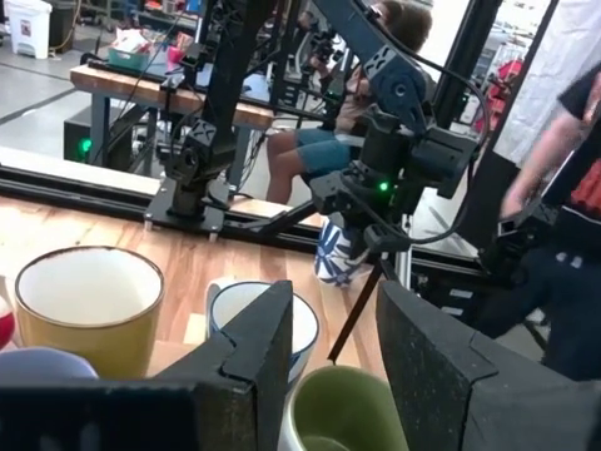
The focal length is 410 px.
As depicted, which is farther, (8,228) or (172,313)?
(8,228)

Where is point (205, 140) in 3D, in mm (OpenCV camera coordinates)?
(-143, -128, 616)

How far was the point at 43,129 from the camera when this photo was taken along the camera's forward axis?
129.98 inches

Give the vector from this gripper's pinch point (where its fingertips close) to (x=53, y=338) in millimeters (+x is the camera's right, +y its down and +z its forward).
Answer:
(-165, 50, 141)

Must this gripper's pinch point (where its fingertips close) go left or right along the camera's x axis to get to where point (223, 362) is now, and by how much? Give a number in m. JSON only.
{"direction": "left", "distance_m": 0.023}

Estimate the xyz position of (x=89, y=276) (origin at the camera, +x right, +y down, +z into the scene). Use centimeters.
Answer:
(-16.0, 3.8, 30.7)

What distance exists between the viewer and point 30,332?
253 millimetres

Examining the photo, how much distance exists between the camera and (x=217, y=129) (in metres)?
0.614

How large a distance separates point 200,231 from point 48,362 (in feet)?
1.452

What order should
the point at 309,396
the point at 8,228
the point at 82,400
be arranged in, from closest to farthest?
the point at 82,400 < the point at 309,396 < the point at 8,228

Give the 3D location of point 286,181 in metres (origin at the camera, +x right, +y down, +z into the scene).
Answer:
(-0.079, -0.242, 2.219)

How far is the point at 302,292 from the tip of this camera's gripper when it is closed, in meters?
0.519

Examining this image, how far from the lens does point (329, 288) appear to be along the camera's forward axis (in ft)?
2.139

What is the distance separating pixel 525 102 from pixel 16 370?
313.3 centimetres

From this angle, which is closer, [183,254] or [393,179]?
[393,179]

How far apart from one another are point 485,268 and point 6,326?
0.781m

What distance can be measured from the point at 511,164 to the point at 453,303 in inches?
95.21

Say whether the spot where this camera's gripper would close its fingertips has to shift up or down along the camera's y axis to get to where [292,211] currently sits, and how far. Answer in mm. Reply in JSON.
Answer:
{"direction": "up", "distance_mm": 45}

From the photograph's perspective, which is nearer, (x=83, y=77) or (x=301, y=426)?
(x=301, y=426)

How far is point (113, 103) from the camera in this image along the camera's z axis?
183.3 cm

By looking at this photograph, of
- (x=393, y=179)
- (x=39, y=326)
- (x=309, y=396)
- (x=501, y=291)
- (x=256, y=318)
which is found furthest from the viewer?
(x=501, y=291)

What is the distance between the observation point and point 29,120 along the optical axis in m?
3.425

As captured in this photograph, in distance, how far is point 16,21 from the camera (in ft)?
16.510

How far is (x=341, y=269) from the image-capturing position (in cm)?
64.6

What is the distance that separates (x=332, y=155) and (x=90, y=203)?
1514 millimetres

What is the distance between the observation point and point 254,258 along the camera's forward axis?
2.207ft

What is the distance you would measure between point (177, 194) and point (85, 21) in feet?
21.019
